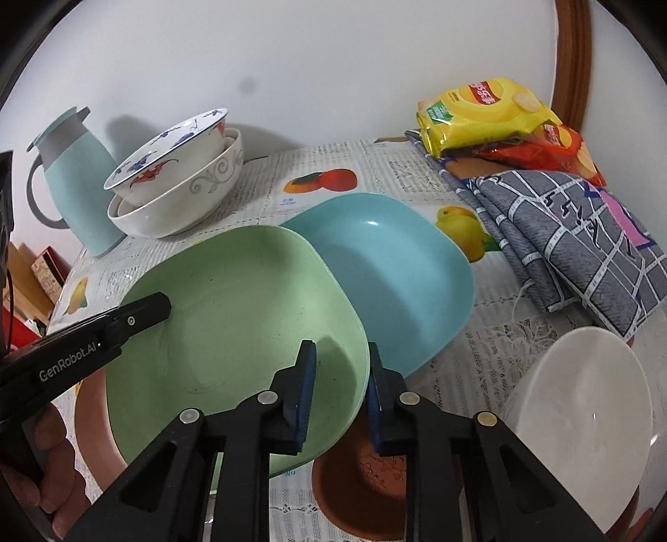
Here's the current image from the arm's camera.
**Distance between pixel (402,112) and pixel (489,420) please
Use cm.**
roughly 41.4 cm

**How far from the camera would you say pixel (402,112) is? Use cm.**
Estimated at 32.9 cm.

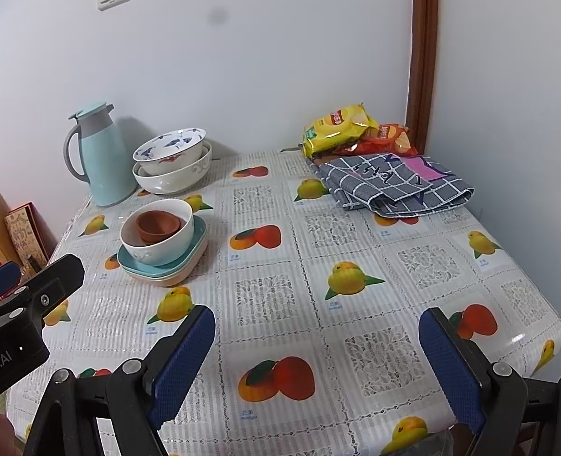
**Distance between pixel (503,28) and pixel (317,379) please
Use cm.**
roughly 72.5 cm

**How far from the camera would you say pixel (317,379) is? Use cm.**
Estimated at 27.0 cm.

